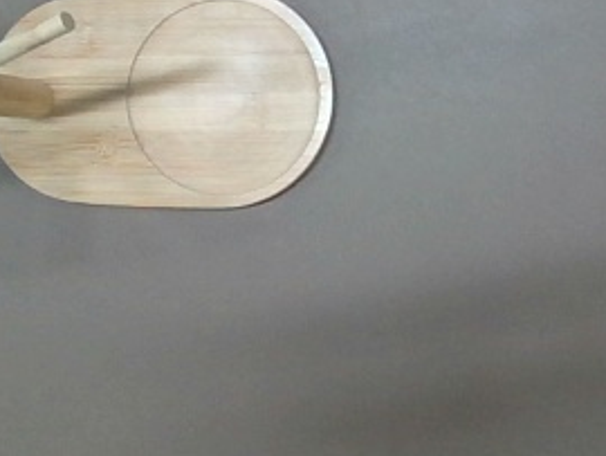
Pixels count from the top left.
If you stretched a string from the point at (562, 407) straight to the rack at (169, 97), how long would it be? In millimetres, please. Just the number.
307
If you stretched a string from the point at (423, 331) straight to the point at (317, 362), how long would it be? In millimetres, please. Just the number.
69
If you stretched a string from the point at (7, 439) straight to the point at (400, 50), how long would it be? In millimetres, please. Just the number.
353
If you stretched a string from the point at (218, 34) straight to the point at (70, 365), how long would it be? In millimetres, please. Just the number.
230
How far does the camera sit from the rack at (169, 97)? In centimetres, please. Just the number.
54.2
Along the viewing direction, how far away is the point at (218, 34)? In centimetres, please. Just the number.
53.3
